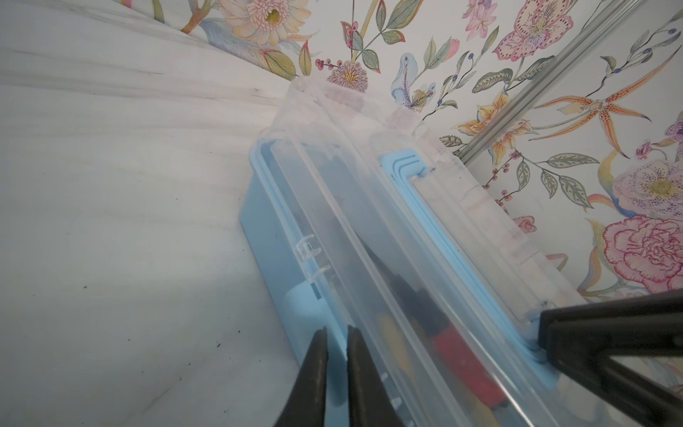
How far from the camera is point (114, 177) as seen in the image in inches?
6.99

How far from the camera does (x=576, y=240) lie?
53.8 centimetres

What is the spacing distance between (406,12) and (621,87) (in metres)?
0.495

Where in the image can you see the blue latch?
(301, 302)

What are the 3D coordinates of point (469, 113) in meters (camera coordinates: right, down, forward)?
(0.363, -0.243, 0.660)

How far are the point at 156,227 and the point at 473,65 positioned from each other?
0.670 meters

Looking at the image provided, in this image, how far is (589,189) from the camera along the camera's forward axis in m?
0.531

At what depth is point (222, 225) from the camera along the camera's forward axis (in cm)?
19.8

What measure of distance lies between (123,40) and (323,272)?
35.3 cm

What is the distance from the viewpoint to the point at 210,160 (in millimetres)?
233

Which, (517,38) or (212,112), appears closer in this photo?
(212,112)

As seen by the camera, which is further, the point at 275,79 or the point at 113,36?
the point at 275,79

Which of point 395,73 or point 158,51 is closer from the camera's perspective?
point 158,51

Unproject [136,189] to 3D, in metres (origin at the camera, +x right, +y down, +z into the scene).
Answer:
(-0.153, -0.013, 0.181)

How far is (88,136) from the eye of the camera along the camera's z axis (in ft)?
0.613

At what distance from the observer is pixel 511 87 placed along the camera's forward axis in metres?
0.629

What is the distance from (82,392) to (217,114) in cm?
24.9

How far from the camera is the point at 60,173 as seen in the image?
0.161 metres
